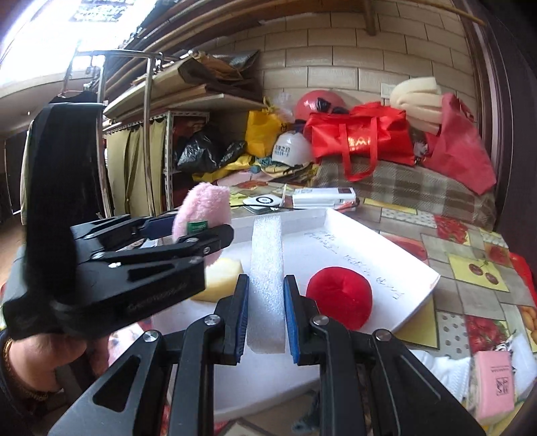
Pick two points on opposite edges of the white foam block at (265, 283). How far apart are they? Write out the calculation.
Physical size ≈ 1.9 cm
Endpoints: (249, 283), (282, 283)
Apparent size = 282 - 249 = 33 px
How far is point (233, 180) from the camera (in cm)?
95.2
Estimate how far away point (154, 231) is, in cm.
16.0
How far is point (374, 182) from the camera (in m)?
0.64
